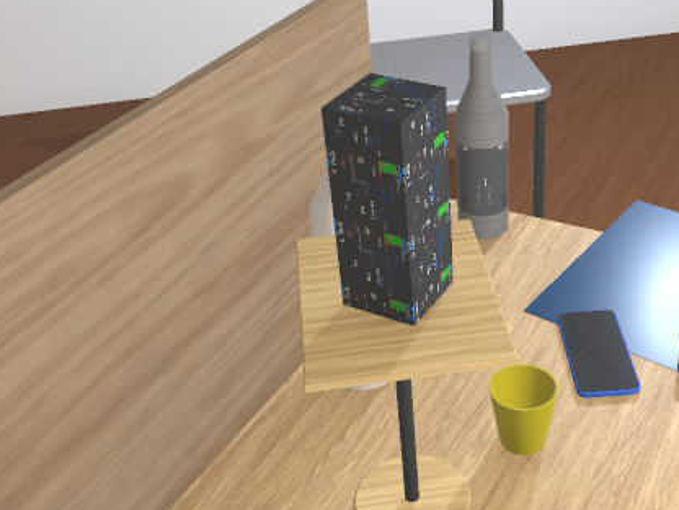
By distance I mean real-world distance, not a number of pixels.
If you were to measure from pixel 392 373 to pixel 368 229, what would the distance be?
11.9 centimetres

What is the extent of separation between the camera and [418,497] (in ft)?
3.372

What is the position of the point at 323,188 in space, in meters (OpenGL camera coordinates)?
(-0.017, 0.072, -1.069)

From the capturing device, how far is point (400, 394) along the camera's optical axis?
3.100ft

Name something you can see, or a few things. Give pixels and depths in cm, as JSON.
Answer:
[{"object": "box", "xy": [390, 195], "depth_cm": 77.9}, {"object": "cup", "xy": [523, 393], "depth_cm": 109.5}, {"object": "bottle", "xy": [482, 146], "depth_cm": 134.7}]

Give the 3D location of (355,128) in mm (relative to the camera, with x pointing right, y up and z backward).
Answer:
(12, 98, -764)

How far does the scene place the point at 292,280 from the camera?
1.441m

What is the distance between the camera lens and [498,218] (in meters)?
1.417

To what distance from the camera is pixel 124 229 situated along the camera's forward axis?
1.109m

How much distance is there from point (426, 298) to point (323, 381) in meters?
0.121

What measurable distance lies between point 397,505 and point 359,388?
0.639 feet

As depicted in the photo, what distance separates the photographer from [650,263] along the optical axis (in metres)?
1.340

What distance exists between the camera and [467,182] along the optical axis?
1.389m

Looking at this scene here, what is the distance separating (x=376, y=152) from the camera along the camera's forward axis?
0.765m
